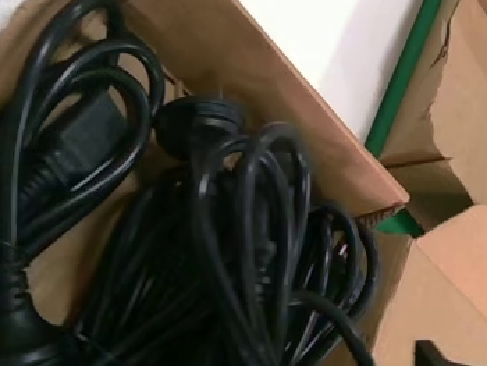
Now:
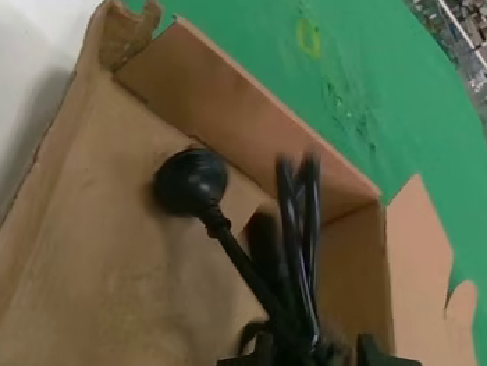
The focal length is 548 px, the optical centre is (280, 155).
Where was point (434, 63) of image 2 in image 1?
out of view
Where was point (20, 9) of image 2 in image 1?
out of view
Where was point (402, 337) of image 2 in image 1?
out of view
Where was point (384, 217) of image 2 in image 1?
out of view
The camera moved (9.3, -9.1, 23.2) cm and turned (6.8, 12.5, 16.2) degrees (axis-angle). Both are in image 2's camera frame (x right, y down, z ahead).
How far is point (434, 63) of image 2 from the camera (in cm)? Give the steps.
In image 1: out of view, so can't triangulate
Depth ≈ 78.4 cm
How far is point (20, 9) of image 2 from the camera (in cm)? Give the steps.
In image 1: out of view, so can't triangulate
Depth ≈ 26.4 cm
